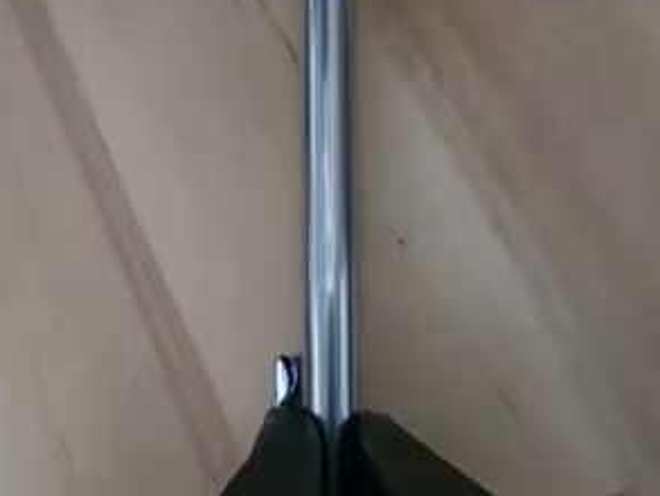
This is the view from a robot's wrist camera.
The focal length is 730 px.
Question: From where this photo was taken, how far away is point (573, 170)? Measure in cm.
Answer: 10.9 cm.

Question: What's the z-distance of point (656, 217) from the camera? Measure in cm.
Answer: 10.8 cm.

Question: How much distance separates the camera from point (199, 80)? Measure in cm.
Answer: 11.6 cm.

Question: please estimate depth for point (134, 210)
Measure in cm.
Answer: 11.4 cm.

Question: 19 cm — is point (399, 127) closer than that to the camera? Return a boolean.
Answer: True

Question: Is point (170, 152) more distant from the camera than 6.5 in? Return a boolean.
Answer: False

